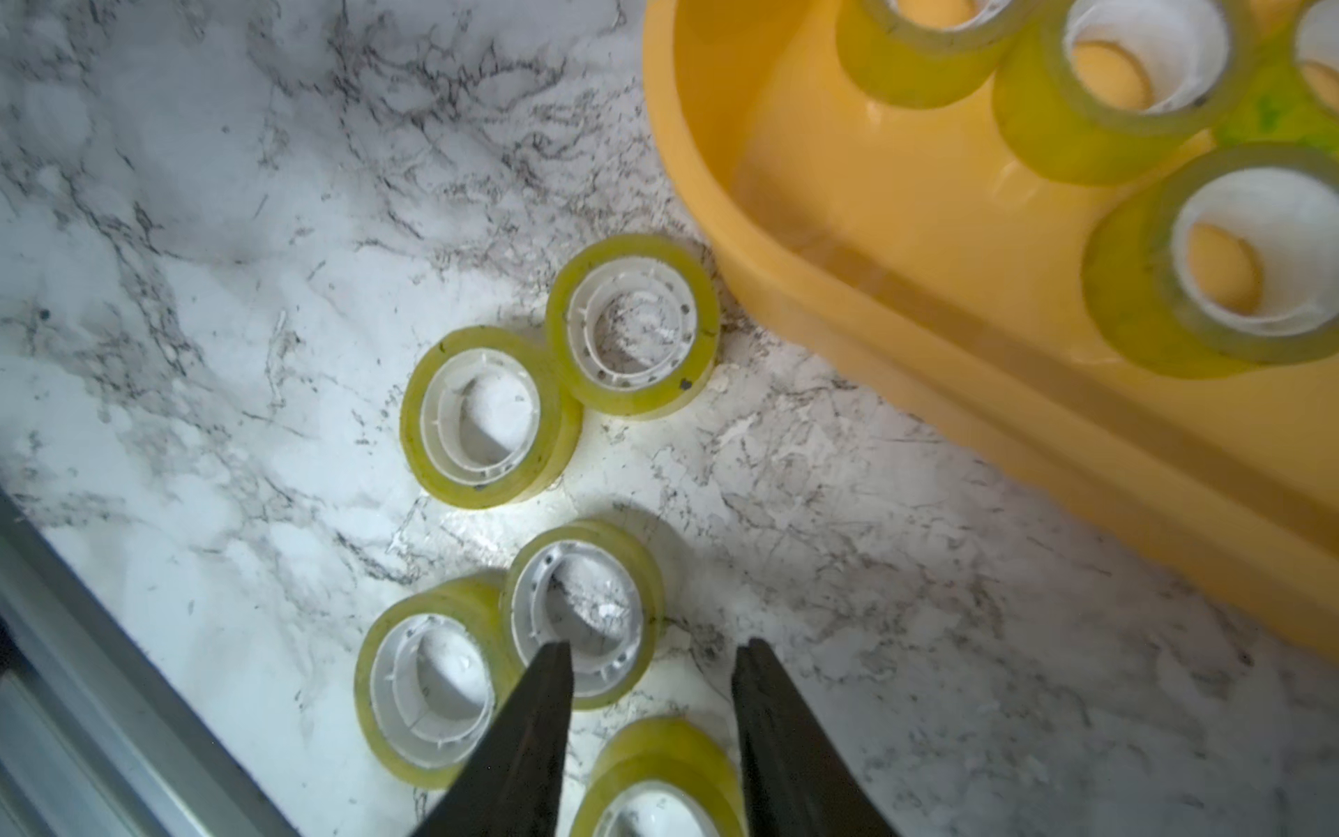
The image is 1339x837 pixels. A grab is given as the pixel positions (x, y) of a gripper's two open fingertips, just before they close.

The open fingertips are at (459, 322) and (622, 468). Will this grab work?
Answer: Yes

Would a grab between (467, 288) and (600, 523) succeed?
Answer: No

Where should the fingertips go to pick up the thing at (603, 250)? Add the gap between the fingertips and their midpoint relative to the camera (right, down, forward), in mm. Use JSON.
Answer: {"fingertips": [[538, 284], [603, 480]], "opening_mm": 61, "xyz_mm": [-26, -9, 143]}

